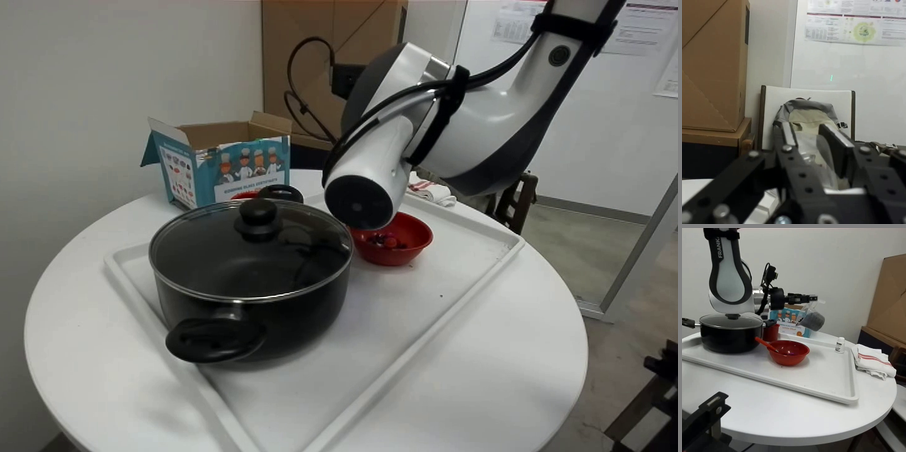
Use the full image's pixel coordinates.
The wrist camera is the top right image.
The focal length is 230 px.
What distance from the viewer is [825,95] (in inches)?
46.29

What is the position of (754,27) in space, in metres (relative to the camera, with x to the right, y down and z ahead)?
(-0.196, -0.418, 1.110)

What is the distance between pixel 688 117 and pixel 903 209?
939mm

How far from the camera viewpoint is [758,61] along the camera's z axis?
1.138 m

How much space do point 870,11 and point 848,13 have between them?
16.7 cm

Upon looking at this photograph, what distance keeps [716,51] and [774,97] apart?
372 millimetres

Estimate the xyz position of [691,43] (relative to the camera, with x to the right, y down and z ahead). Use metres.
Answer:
(-0.402, -0.270, 0.853)

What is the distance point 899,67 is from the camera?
197.3cm

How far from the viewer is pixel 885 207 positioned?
0.083 m

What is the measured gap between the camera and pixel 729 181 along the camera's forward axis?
0.097 m

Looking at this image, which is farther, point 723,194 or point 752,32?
point 752,32

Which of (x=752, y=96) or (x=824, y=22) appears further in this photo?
(x=824, y=22)

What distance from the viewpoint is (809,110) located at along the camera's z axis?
1.101 metres

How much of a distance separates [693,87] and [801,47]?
1182 mm

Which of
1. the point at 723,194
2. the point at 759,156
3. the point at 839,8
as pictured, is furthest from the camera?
the point at 839,8

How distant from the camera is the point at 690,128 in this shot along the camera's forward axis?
2.977 feet

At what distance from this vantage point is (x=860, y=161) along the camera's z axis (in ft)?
0.392

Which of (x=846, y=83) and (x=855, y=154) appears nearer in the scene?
(x=855, y=154)

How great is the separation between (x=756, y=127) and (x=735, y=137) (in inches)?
13.66

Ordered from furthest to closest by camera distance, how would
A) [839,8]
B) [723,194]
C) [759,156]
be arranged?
[839,8] > [759,156] > [723,194]

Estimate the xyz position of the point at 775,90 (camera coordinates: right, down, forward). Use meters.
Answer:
(-0.091, -0.105, 1.122)

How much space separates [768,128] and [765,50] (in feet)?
1.284

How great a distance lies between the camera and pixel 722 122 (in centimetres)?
89.8
